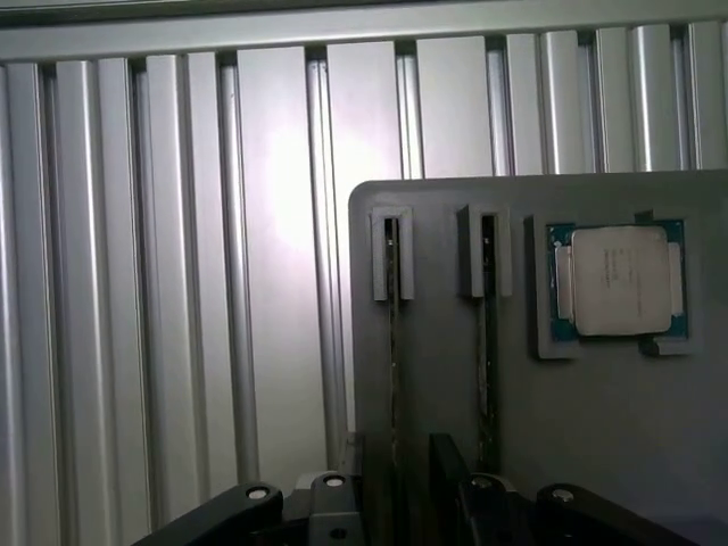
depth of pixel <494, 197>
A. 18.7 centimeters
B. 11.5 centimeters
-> A
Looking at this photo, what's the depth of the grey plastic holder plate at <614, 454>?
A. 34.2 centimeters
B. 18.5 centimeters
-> B
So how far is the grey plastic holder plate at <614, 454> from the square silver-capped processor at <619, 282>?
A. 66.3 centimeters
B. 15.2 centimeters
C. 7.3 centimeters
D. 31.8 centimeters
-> C
